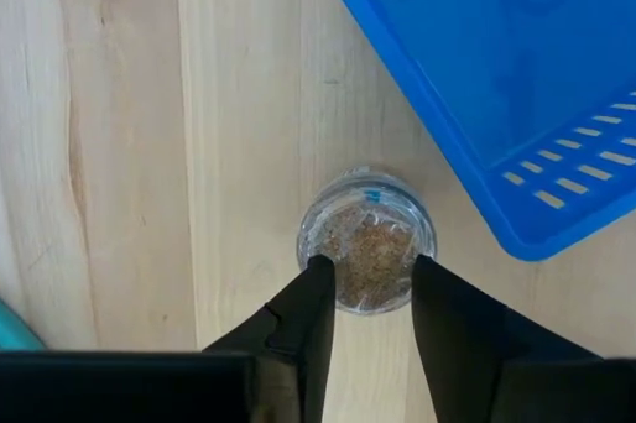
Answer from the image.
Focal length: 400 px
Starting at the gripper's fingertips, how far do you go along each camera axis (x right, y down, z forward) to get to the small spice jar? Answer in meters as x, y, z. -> (-0.002, -0.014, -0.012)
